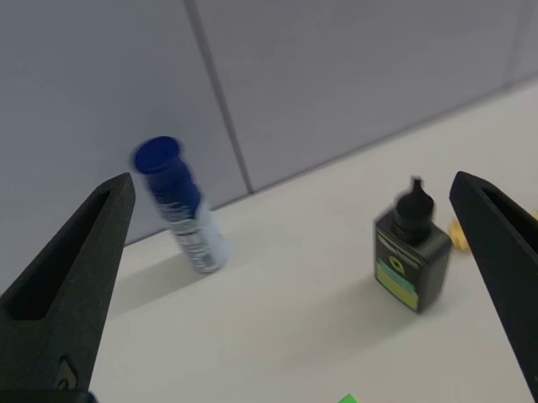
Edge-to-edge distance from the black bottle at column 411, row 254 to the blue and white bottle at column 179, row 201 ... 170 millimeters
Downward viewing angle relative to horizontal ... 46°
